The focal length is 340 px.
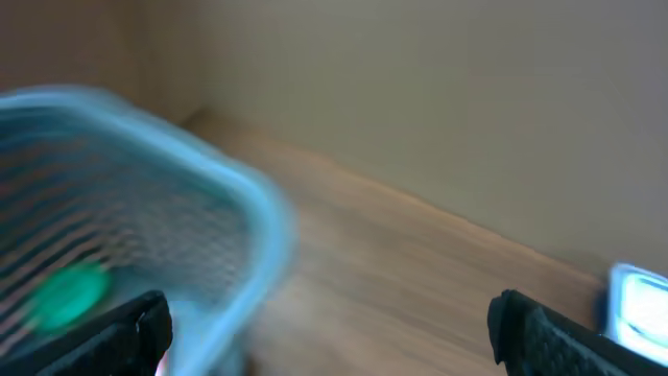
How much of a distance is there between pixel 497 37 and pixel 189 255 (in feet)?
1.461

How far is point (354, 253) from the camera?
22.07 inches

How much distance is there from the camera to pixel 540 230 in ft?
1.886

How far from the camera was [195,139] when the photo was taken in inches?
27.87

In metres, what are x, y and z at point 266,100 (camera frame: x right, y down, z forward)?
(-0.136, -0.175, 0.675)

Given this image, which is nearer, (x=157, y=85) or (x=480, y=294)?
(x=480, y=294)

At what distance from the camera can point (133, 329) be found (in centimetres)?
7.7

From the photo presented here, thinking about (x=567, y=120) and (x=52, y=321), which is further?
(x=567, y=120)

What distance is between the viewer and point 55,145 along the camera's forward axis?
12.60 inches

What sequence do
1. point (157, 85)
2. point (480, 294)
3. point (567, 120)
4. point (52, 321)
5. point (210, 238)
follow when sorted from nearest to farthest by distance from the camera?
1. point (210, 238)
2. point (52, 321)
3. point (567, 120)
4. point (480, 294)
5. point (157, 85)

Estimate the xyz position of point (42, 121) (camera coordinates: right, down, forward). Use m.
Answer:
(-0.266, -0.061, 0.305)

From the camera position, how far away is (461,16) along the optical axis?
16.61 inches

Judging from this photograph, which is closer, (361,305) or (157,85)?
(361,305)

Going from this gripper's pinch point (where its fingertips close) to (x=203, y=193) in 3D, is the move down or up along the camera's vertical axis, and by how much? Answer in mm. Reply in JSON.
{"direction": "up", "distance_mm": 30}

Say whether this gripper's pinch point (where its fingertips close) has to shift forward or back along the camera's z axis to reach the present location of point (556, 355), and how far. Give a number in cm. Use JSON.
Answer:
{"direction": "back", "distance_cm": 2.5}

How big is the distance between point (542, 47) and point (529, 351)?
436 millimetres

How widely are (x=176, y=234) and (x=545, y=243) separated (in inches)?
23.03

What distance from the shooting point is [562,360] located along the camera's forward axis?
6.9 cm

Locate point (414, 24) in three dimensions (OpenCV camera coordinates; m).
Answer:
(0.108, -0.221, 0.454)

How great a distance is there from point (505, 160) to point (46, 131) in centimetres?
57.2

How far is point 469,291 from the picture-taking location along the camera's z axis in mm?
534

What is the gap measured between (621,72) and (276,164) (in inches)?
21.43

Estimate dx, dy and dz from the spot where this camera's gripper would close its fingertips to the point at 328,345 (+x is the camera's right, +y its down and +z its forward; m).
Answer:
(-0.008, 0.178, 0.363)

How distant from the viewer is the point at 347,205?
2.064 feet

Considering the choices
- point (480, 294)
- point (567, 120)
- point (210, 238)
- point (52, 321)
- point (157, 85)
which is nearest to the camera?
point (210, 238)

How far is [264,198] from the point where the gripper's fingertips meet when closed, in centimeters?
16.8

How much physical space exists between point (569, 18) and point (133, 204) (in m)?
0.515
